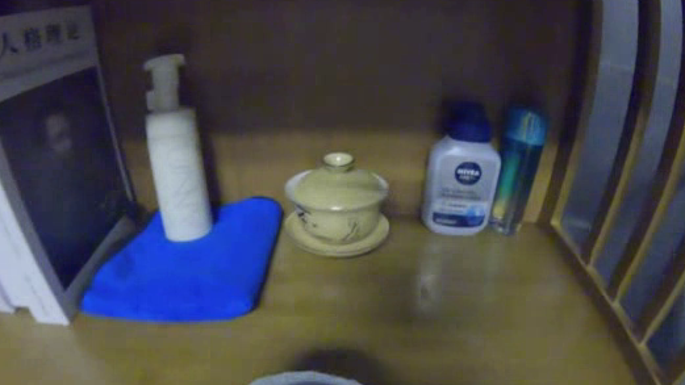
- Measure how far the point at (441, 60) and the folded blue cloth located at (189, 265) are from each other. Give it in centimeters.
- ~28.0cm
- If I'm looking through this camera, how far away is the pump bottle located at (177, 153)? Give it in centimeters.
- ~32.8cm
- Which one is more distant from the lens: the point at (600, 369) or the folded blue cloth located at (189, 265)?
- the folded blue cloth located at (189, 265)
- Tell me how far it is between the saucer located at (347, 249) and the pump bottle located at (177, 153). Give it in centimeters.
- ~16.5cm
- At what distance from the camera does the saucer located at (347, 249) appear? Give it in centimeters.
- ~33.8cm
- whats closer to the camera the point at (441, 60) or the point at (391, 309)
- the point at (391, 309)
